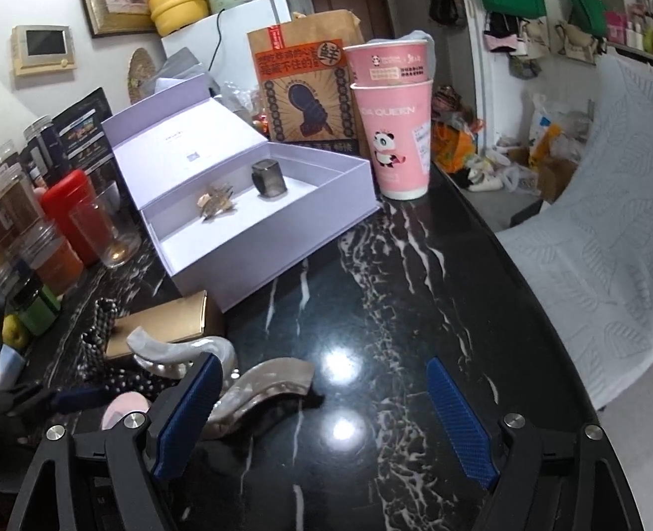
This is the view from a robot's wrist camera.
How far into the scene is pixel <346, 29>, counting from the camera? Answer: approx. 29.5 centimetres
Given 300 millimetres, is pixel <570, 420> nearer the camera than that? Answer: yes
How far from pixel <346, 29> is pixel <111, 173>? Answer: approx. 47.5 centimetres
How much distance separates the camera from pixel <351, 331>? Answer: approx. 21.7 centimetres
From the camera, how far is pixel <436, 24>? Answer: approx. 187.2 centimetres
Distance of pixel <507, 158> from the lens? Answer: approx. 170.1 centimetres
